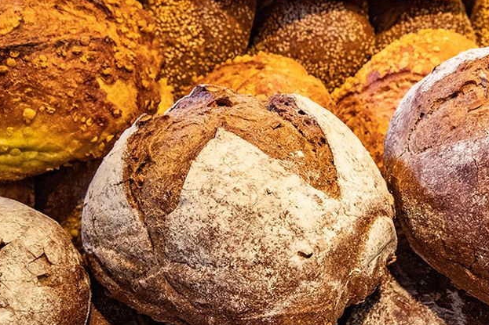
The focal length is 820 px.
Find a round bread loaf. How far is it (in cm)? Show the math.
Pixel: (241, 218)
Opposite edges: (84, 208), (392, 227)
Size in the image = √((392 - 84)² + (227 - 208)²) = 309 px
Physical size ≈ 20.0 cm
Depth = focal length × physical size / size in the image = 820 × 20.0 / 309 = 53.1 cm
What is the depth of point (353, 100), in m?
0.713
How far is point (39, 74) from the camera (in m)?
0.601
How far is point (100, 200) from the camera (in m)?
0.555
